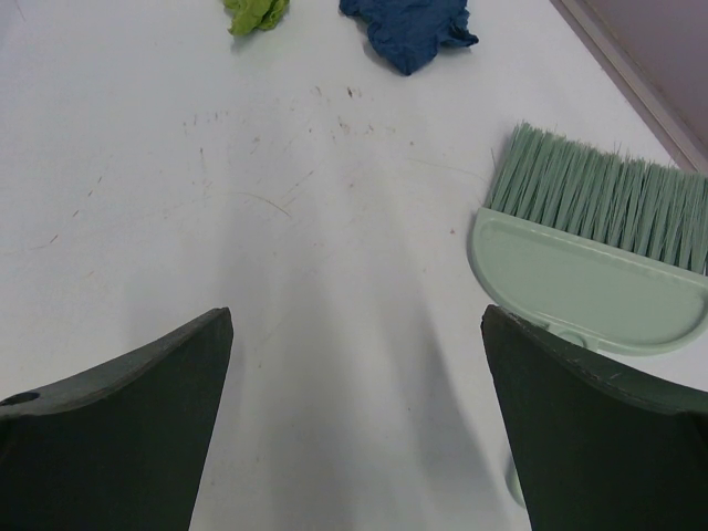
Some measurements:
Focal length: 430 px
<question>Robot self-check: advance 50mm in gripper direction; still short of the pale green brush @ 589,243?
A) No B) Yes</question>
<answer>B</answer>
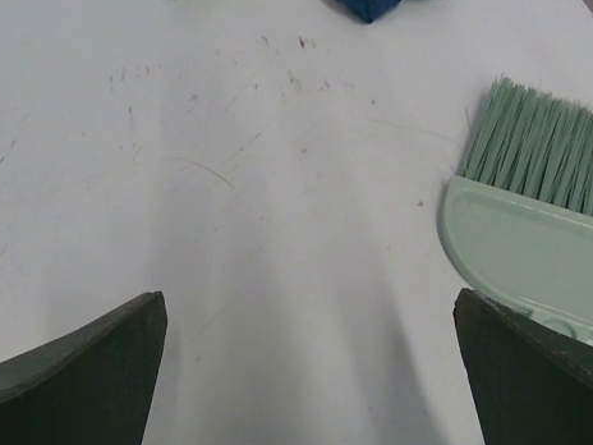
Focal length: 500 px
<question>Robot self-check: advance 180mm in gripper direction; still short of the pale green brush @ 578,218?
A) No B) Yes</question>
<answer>A</answer>
